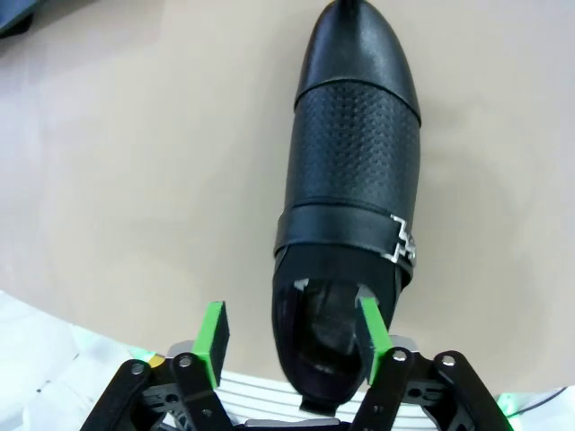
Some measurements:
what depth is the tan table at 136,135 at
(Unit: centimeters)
26.5 cm

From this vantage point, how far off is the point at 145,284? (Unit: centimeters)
30.8 cm

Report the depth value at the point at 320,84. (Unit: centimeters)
18.0 cm

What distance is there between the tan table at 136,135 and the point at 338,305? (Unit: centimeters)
22.5 cm

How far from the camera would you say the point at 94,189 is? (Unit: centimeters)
29.3 cm

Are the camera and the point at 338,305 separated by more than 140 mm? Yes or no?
Yes

